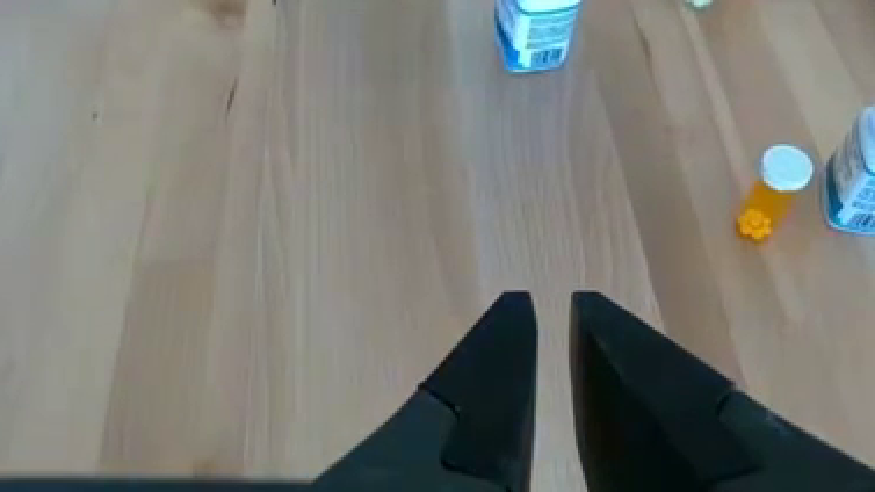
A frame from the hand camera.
Say whether the arm needs to shift left or right to align with the orange bottle near 771,191. Answer in JSON.
Answer: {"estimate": "right"}
How far away does the orange bottle near 771,191 sit from the point where this was shot in centimetres? Answer in JSON.
Answer: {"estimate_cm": 40.5}
